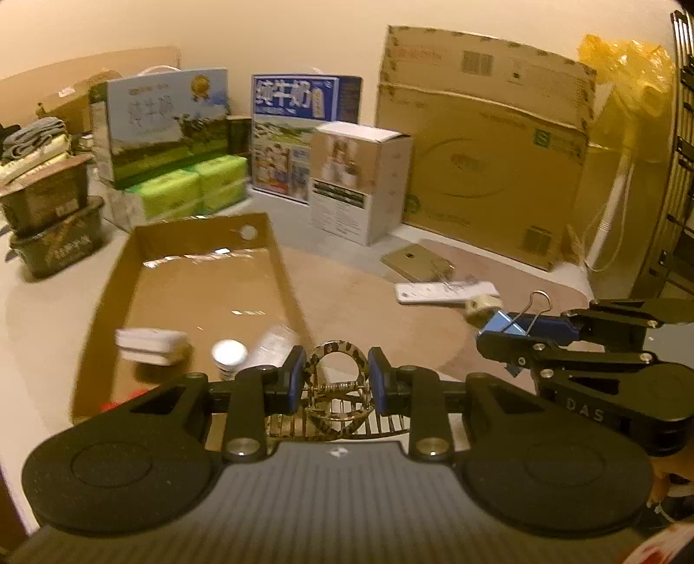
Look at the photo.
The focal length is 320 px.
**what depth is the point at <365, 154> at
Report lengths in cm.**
47.2

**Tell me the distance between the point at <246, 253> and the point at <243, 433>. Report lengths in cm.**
45.4

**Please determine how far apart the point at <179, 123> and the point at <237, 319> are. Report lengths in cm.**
41.4

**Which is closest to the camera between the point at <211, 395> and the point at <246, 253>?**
point at <211, 395>

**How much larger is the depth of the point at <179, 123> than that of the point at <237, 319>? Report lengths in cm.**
14.5

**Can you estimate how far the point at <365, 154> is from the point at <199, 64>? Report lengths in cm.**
158.9

